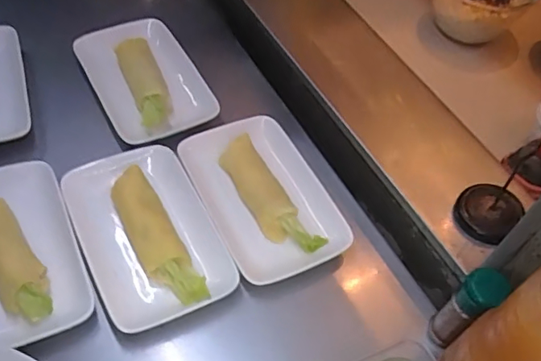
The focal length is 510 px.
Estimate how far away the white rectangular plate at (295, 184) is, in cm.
59.7
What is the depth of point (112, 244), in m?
0.547
